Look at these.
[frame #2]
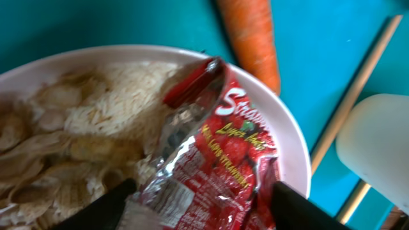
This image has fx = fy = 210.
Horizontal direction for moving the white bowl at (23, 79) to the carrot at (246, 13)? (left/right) right
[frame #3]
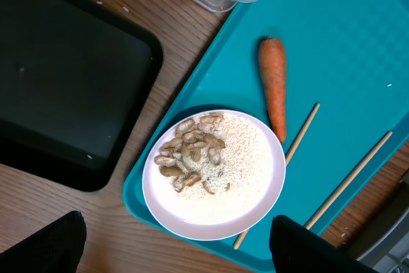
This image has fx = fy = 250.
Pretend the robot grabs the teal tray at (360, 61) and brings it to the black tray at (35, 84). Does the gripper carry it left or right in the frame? left
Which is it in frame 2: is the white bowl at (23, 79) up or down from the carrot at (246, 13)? down
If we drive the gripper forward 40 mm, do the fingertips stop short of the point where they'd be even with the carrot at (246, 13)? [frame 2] nope
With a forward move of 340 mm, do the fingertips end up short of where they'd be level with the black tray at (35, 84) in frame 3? nope
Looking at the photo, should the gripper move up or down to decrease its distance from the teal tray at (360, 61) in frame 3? up
